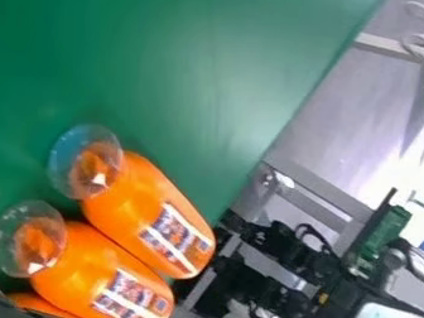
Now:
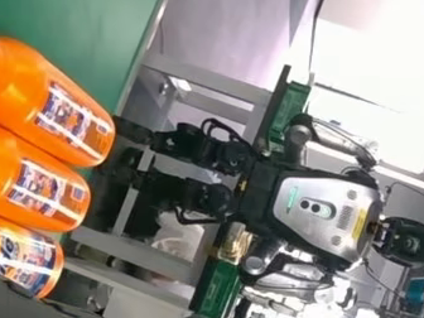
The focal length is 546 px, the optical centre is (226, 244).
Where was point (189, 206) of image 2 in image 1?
[264, 304]
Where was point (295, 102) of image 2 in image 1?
[394, 224]
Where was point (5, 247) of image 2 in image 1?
out of view
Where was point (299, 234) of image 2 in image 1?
out of view
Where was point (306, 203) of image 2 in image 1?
out of view
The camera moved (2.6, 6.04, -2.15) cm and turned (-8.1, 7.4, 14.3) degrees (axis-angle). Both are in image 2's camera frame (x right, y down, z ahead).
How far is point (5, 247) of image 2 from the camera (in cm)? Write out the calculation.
Same point in image 1: out of view, so can't triangulate
Estimated depth ≈ 48.7 cm
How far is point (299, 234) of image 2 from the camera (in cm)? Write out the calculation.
Same point in image 1: out of view, so can't triangulate
Estimated depth ≈ 160.2 cm
